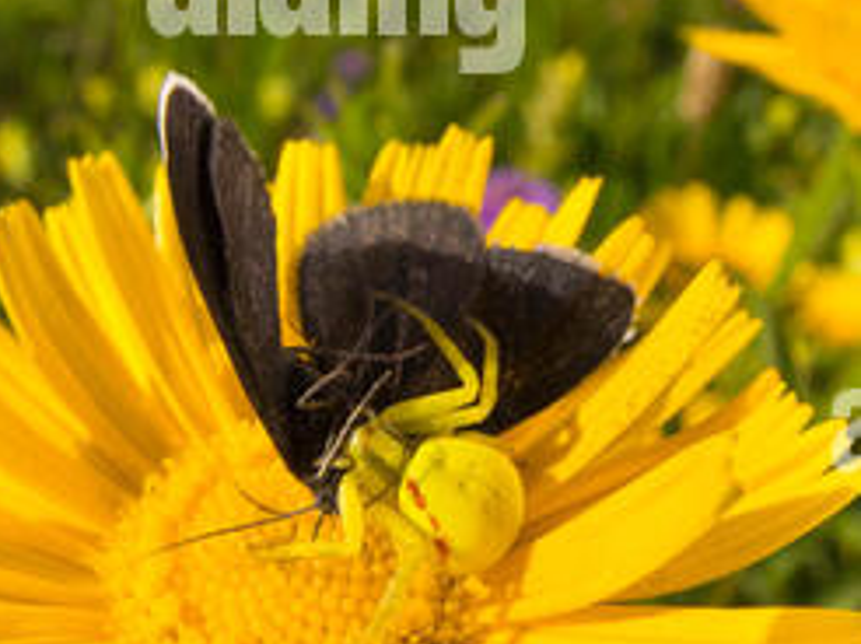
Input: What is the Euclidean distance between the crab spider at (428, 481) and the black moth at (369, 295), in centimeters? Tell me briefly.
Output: Straight line: 0.9 centimetres.
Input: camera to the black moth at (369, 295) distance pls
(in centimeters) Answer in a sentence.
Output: Its depth is about 8.6 centimetres.
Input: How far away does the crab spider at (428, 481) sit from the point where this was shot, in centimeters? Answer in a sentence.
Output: I'd estimate 7.9 centimetres.
